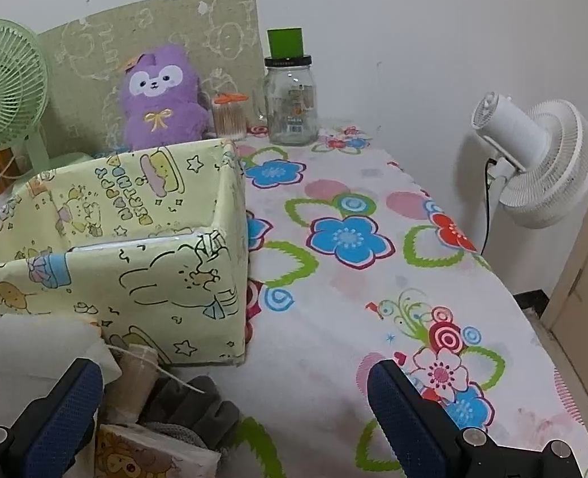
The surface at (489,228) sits 67.3 cm from the camera.
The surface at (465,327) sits 23.1 cm from the camera.
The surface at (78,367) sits 8.7 cm from the camera.
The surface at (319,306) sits 25.4 cm from the camera.
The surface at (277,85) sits 49.5 cm from the camera.
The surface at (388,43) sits 60.0 cm from the camera.
